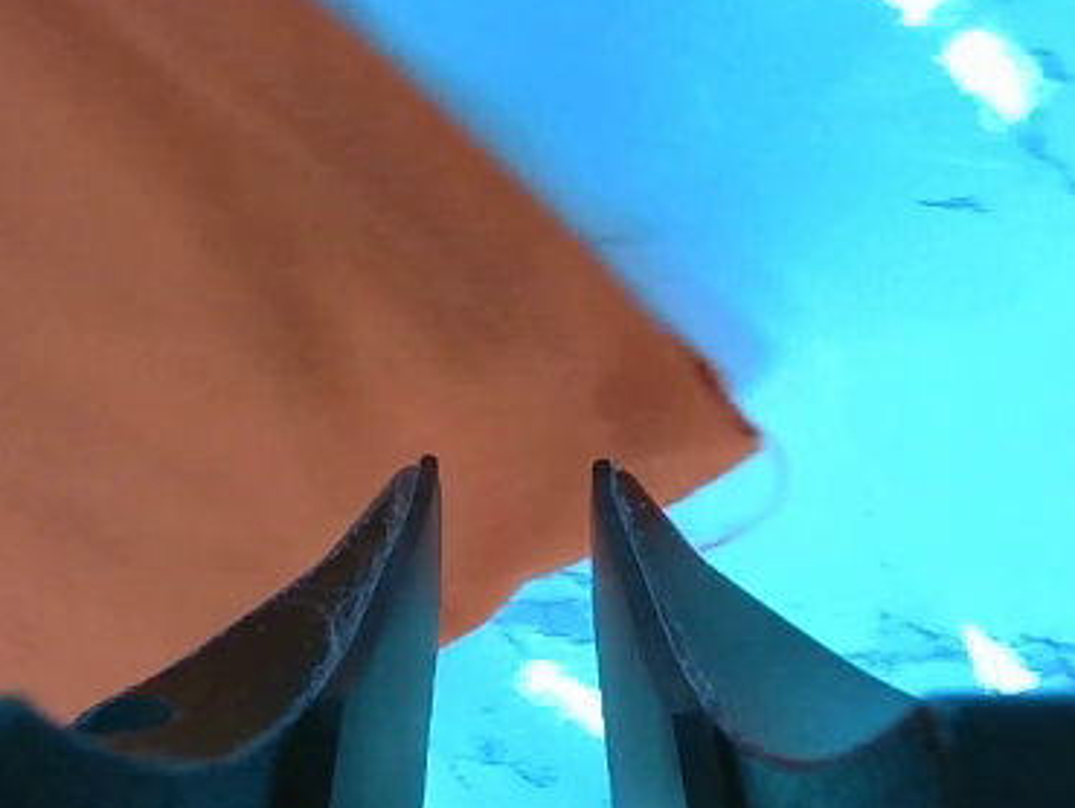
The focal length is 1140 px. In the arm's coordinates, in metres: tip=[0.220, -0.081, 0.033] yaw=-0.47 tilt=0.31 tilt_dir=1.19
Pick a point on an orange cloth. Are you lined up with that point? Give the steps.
Orange cloth: at (50, 274)
Going straight down, the gripper lands at: (517, 383)
Gap right in the picture: about -0.066 m
Gap up in the picture: about 0.019 m
Picture right, in the arm's axes = (cos(yaw), sin(yaw)) = (cos(-0.47), sin(-0.47)) = (0.892, -0.453)
Picture up, in the arm's axes = (-sin(yaw), cos(yaw)) = (0.453, 0.892)
Move = gap right * picture right + gap up * picture up = -0.066 * (0.892, -0.453) + 0.019 * (0.453, 0.892) = (-0.050, 0.047) m
New position = tip + move = (0.220, -0.081) + (-0.050, 0.047) = (0.170, -0.034) m
Distance to move = sqrt((-0.050)^2 + 0.047^2) = 0.069 m
Lined up (within 0.02 m)? 0.069 >= 0.02, so no
